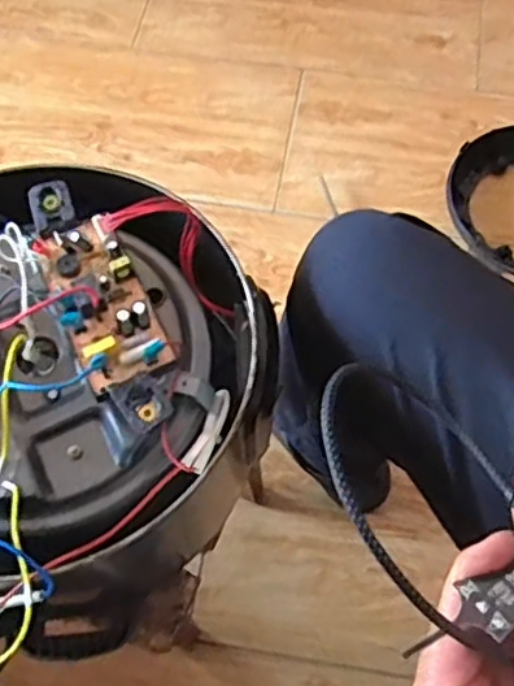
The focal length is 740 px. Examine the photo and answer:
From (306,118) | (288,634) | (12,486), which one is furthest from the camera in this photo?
(306,118)

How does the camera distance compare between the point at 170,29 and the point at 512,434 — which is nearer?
the point at 512,434

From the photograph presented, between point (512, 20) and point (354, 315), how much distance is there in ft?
3.58

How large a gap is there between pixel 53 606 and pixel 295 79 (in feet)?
3.25

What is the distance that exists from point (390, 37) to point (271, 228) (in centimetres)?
46.6

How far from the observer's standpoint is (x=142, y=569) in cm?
53.8

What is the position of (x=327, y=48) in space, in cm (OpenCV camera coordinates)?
(12.6, -52.1, 127.6)

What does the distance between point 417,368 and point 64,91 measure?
989 mm

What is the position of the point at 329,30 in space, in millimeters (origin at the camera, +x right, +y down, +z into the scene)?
(130, -560, 1291)

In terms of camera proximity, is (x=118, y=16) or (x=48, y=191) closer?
(x=48, y=191)

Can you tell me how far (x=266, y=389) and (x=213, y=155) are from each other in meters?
0.79

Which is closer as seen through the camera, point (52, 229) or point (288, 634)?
point (52, 229)

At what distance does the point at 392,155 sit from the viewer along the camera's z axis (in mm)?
1182

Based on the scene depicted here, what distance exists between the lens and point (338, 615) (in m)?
0.92

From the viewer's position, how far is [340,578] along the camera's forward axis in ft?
3.03

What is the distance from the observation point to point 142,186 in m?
0.51

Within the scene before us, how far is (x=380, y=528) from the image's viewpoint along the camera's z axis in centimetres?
93.5

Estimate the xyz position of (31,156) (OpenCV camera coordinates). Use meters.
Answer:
(-0.353, -0.295, 1.167)

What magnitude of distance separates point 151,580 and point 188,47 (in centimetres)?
102.3

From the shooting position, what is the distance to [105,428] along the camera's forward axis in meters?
0.45

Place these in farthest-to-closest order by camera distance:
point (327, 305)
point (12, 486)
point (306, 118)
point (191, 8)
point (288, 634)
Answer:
point (191, 8)
point (306, 118)
point (288, 634)
point (327, 305)
point (12, 486)

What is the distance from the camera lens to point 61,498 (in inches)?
17.23

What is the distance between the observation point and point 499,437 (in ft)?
1.43
